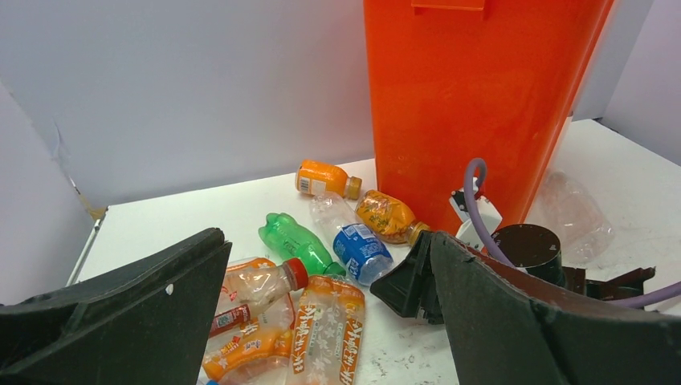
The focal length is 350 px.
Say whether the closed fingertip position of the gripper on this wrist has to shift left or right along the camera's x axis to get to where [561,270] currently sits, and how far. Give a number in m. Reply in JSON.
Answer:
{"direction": "right", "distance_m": 0.182}

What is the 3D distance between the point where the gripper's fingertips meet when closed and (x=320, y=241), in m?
0.375

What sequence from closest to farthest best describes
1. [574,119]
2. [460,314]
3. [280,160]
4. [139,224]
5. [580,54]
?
1. [460,314]
2. [580,54]
3. [139,224]
4. [280,160]
5. [574,119]

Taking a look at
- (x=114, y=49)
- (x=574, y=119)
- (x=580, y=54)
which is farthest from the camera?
(x=574, y=119)

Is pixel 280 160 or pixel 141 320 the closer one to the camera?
pixel 141 320

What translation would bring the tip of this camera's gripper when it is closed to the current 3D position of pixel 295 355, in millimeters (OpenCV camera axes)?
(-42, 159, 233)

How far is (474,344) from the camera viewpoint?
101 mm

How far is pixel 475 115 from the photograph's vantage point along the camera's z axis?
40.8 cm

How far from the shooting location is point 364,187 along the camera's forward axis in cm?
68.3

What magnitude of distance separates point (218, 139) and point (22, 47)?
308 millimetres

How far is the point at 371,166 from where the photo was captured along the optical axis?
0.741 meters

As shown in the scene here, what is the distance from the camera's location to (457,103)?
0.412 metres

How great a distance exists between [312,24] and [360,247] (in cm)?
38.9

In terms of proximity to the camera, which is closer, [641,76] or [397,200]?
[397,200]

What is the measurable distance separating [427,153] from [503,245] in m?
0.218

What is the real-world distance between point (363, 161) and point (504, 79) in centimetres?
41.7

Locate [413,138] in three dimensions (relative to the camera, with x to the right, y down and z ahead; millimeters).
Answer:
(104, -82, 484)

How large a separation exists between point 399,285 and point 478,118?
0.715ft

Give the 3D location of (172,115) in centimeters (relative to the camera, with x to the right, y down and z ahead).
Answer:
(-30.2, -14.7, 62.7)

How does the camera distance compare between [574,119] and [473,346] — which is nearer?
[473,346]

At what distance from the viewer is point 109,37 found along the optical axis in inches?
20.99

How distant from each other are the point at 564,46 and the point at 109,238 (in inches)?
28.36

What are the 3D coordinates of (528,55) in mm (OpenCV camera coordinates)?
(186, -138, 336)

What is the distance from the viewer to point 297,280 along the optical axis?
17.01 inches

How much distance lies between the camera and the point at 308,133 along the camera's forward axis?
2.327ft

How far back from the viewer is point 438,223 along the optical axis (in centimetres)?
54.7

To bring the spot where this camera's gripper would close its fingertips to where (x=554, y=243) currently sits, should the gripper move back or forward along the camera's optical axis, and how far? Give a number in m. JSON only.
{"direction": "forward", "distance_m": 0.122}
